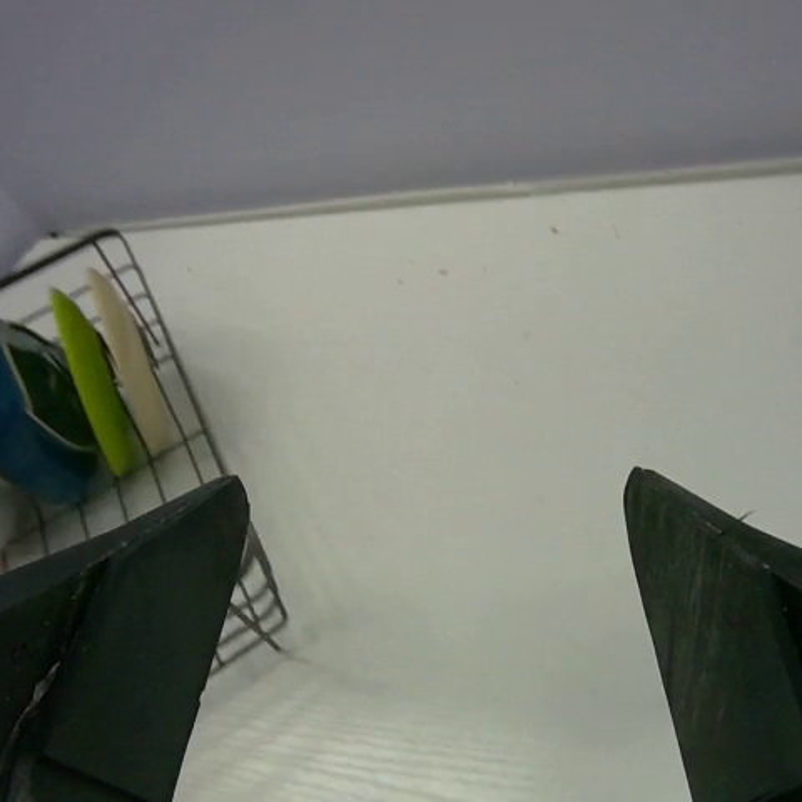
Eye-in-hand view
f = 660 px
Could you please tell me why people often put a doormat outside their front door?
It lets people wipe their shoes so that less dirt gets carried indoors.
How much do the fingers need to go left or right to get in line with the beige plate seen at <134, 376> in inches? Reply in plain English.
That's 8.4 inches to the left.
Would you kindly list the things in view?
A wire rack, a lime green plate, a beige plate, a blue dish with a dark green inside, a white surface, a plain greyish wall and two dark gripper fingers.
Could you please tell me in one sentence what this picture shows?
It shows a close view of a white surface from between two dark gripper fingers, with a wire rack holding some colourful dishes on the left.
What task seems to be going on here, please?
The gripper may be about to put a dish into the rack or take one out, though its jaws look empty now.
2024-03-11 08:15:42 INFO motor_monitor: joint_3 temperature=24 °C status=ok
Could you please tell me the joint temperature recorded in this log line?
24 °C
